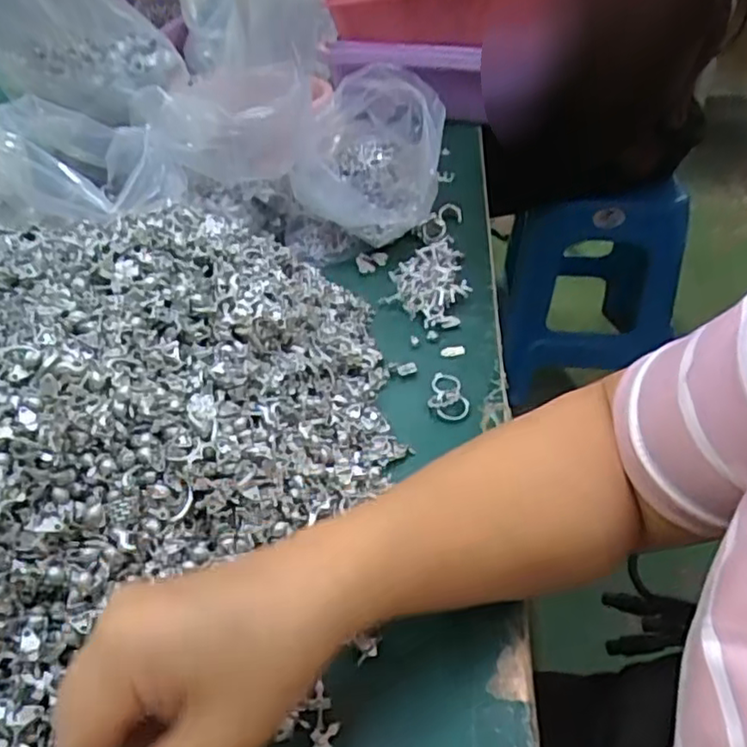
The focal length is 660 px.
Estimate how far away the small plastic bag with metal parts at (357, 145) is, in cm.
58.6
